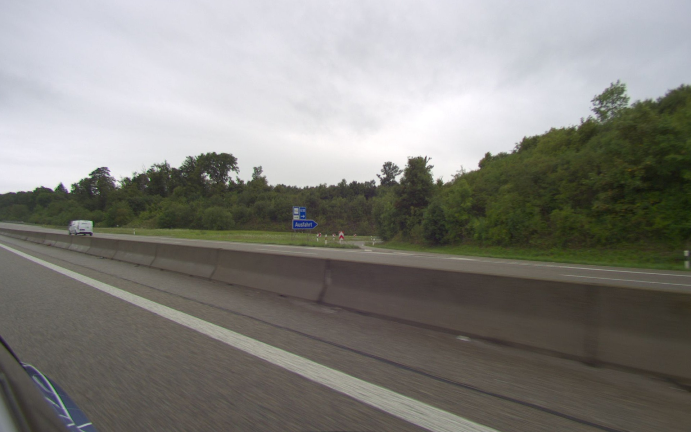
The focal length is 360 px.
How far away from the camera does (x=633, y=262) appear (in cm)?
2096

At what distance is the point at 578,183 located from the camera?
90.9ft

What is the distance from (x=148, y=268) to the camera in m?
11.7

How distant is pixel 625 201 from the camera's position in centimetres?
2395

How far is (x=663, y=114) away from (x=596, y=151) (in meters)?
5.64

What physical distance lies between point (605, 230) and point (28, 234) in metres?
45.0

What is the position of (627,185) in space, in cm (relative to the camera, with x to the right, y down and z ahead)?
(1979, -197, 2470)

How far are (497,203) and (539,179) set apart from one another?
4566 mm

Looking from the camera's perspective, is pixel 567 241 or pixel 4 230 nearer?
pixel 567 241

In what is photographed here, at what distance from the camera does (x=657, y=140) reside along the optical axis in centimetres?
2181

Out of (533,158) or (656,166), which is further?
(533,158)

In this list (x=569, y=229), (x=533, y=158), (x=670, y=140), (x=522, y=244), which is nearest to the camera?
(x=670, y=140)

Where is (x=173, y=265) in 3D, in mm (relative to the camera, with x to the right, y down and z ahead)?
(-4954, 1477, 10673)

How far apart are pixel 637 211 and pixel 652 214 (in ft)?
6.04

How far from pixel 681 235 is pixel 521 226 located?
29.7 feet

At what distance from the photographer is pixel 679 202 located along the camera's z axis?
2130 centimetres

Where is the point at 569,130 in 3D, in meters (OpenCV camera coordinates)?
(23.03, -8.23, 36.00)

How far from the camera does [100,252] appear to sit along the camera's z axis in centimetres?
1577

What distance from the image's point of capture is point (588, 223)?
2412 centimetres

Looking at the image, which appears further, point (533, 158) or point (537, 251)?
point (533, 158)

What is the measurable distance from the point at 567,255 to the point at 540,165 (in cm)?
1061

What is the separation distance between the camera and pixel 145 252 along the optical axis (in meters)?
12.4

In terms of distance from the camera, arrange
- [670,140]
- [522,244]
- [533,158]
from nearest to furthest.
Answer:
[670,140] → [522,244] → [533,158]
